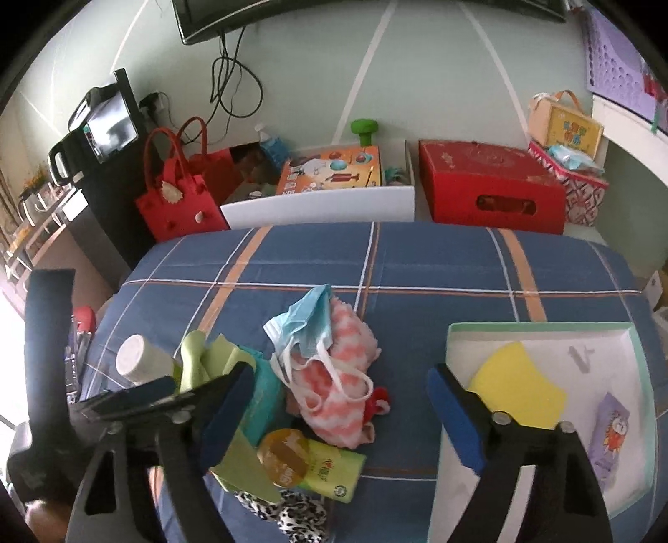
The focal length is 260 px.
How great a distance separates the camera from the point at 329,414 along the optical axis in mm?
164

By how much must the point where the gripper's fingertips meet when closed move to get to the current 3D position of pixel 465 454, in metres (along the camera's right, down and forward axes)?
(0.041, 0.016, -0.064)

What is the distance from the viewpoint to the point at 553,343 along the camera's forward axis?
21.5 centimetres

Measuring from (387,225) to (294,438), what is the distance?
34.3 cm

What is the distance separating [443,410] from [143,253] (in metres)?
0.806

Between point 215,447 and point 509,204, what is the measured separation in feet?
1.898

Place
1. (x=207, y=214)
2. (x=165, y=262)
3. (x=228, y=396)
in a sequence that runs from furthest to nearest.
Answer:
(x=207, y=214)
(x=165, y=262)
(x=228, y=396)

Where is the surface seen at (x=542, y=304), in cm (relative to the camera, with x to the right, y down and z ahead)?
(26.3, 1.2, 25.5)

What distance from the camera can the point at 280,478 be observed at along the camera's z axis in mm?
154

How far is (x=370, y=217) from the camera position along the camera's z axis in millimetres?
457

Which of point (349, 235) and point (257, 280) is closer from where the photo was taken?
point (257, 280)

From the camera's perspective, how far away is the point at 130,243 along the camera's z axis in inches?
21.40

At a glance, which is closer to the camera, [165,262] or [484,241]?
[484,241]

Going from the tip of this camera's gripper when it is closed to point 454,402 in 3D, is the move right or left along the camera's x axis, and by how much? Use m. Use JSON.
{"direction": "right", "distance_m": 0.041}

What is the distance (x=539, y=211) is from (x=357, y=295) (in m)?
0.454

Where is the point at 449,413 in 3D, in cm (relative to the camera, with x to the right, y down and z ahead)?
(4.2, 4.5, 8.3)

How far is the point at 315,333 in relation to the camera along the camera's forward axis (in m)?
0.193

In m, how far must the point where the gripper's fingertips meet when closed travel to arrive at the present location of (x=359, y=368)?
0.059

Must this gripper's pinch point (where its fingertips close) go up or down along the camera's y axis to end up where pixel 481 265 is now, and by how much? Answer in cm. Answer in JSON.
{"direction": "up", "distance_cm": 7.7}

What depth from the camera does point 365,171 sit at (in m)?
0.493

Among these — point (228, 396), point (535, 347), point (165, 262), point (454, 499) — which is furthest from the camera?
point (165, 262)

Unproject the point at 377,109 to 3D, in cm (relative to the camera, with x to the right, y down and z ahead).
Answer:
(10.5, -49.4, 55.0)

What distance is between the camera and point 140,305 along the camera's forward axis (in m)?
0.380

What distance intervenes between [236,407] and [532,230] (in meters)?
0.599

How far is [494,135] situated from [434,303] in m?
0.602

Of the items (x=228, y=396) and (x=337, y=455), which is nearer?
(x=228, y=396)

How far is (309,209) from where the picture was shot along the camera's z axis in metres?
0.470
